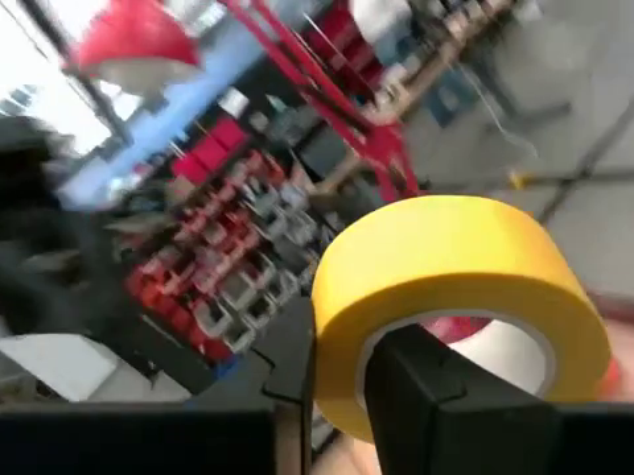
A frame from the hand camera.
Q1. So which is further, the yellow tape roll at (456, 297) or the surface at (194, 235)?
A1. The surface at (194, 235)

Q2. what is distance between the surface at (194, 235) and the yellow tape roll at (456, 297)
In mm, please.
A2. 2335 mm

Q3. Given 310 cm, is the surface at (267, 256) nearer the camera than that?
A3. Yes

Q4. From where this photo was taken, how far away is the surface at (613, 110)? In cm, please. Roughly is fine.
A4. 247 cm

